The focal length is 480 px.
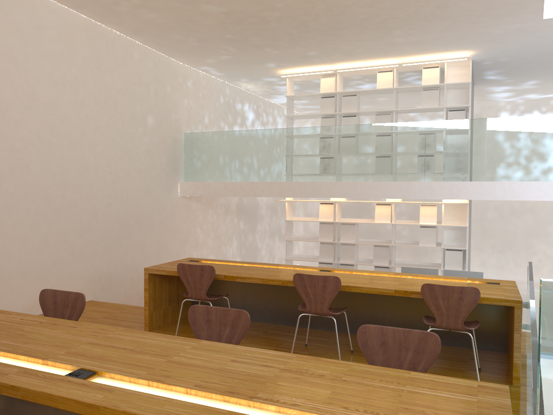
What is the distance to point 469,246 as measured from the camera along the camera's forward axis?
7.93m

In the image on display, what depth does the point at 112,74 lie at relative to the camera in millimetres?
6062

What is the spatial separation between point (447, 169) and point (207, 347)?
15.2ft

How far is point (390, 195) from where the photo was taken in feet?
20.3

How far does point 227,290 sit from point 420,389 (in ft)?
11.1

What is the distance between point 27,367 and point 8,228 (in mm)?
3189

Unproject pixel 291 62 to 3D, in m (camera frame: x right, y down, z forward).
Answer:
(0.24, -2.23, 7.35)

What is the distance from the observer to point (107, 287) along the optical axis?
6050 mm

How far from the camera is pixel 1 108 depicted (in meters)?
4.67

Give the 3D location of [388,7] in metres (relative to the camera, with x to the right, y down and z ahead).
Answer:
(1.23, -2.21, 5.30)

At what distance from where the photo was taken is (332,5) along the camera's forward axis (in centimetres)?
528

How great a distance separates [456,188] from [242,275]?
3131mm

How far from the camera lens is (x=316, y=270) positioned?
177 inches

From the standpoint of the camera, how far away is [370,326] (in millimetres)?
2319

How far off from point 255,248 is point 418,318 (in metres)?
6.01

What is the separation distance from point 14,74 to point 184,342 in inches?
151

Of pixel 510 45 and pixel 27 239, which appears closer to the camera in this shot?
pixel 27 239

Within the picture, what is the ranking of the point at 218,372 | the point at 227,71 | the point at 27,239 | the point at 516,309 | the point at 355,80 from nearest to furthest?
the point at 218,372, the point at 516,309, the point at 27,239, the point at 227,71, the point at 355,80

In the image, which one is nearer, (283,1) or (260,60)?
(283,1)

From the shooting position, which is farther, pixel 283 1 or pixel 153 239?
pixel 153 239

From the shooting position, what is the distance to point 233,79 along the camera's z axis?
8.50 metres

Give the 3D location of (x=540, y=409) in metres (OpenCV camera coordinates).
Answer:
(0.60, 0.46, 1.09)

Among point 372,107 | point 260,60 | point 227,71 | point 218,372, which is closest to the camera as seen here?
point 218,372
